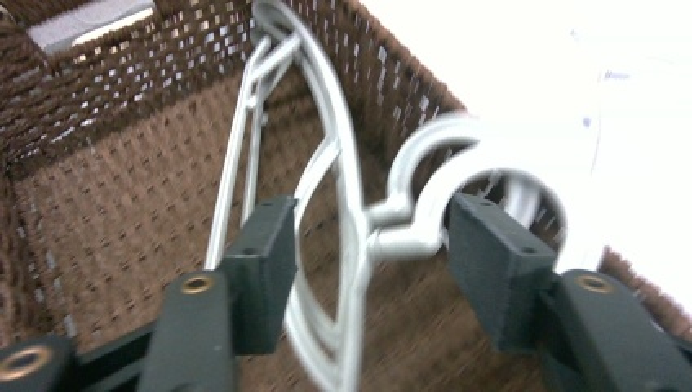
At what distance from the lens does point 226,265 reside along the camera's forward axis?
0.073 m

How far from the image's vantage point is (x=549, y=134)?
289mm

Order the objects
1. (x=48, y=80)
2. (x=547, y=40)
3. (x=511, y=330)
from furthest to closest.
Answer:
(x=547, y=40) > (x=48, y=80) > (x=511, y=330)

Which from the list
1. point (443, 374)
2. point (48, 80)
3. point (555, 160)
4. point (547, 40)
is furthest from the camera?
point (547, 40)

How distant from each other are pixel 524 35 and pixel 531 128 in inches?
4.37

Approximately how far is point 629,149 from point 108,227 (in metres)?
0.407

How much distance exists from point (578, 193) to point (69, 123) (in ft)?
1.137

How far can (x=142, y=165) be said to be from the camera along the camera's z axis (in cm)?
27.8

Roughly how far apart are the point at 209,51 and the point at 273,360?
255 millimetres

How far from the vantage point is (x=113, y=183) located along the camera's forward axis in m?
0.271

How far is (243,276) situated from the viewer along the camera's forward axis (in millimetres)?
73

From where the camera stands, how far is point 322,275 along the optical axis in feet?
0.789

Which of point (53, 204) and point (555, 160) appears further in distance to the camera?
point (53, 204)

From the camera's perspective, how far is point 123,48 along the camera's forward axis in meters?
0.263

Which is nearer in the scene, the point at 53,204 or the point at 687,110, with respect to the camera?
the point at 53,204

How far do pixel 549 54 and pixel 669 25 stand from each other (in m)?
0.129

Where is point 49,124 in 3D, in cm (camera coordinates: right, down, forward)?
(-22.9, -5.5, 27.2)

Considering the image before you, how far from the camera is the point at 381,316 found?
228 mm

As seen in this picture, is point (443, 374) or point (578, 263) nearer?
point (578, 263)

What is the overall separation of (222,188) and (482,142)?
0.635 feet

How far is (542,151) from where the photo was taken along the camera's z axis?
0.452 feet

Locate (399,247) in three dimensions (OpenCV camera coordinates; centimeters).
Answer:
(2.3, 2.2, 14.9)

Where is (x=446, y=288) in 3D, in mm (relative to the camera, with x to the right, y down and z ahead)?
(68, 62, 234)
